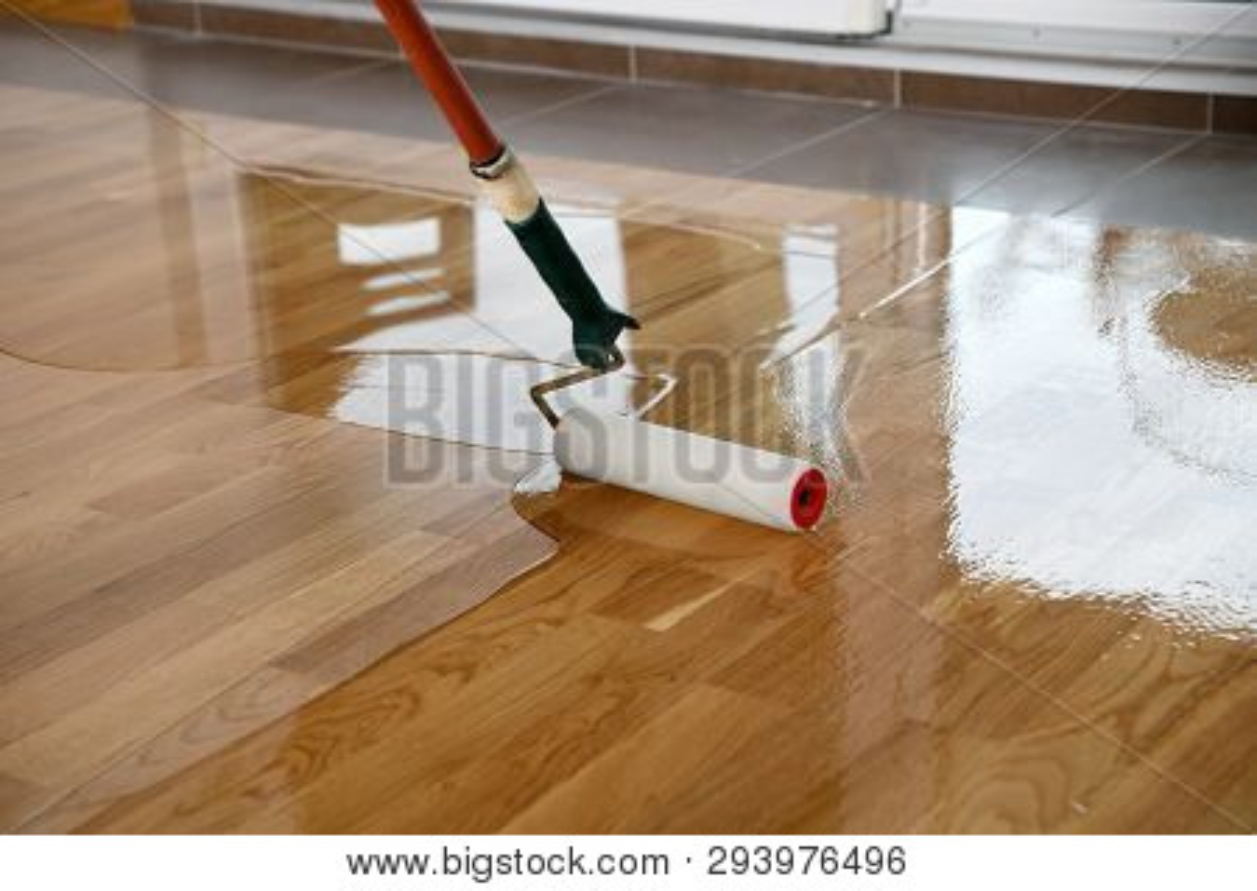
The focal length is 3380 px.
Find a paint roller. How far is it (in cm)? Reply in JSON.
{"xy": [682, 462], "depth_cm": 275.9}
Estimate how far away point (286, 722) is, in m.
2.451
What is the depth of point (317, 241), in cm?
350.9
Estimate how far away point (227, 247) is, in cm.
348.0
